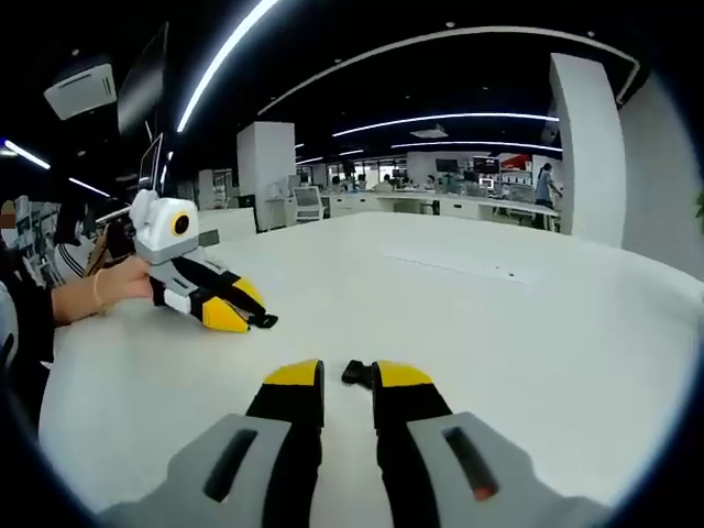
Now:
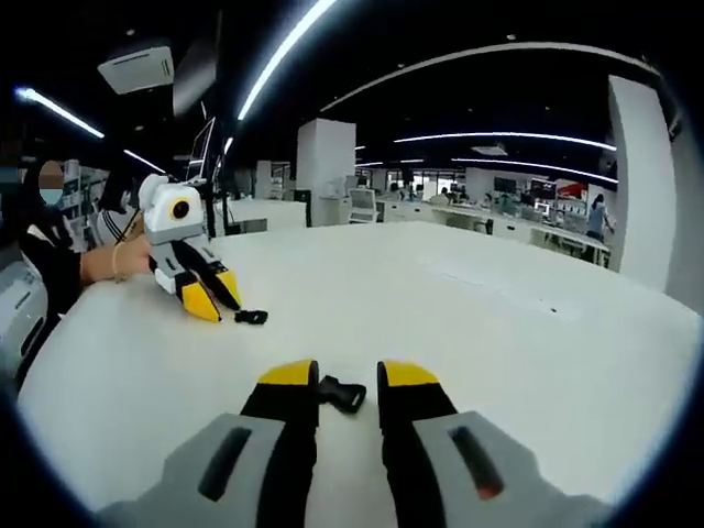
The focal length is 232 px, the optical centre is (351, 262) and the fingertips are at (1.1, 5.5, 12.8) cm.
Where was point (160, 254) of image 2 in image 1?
[163, 274]
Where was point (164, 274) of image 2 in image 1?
[176, 294]
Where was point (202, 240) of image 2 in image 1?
[200, 253]
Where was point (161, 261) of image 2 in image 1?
[168, 281]
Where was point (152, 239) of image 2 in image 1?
[152, 259]
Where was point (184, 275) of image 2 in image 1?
[198, 292]
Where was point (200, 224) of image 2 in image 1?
[196, 237]
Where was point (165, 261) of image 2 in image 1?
[173, 280]
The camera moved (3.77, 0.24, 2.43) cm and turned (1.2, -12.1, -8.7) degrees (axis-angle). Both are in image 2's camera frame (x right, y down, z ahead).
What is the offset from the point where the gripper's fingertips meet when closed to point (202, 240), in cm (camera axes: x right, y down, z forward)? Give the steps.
In image 1: (200, 253)
Lens distortion: too large to triangulate
Estimated depth ≈ 25.5 cm
Right of the camera ≈ -19.2 cm
Down from the camera ≈ -2.9 cm
Offset = (right, down, depth) − fingertips = (-19.2, -2.9, 25.5) − (1.1, 5.5, 12.8) = (-20.3, -8.4, 12.7) cm
Between the fingers? no
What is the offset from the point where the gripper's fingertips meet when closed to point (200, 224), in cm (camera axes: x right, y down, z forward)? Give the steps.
In image 1: (196, 237)
Lens distortion: too large to triangulate
Estimated depth ≈ 25.0 cm
Right of the camera ≈ -19.3 cm
Down from the camera ≈ -4.8 cm
Offset = (right, down, depth) − fingertips = (-19.3, -4.8, 25.0) − (1.1, 5.5, 12.8) = (-20.4, -10.3, 12.2) cm
Between the fingers? no
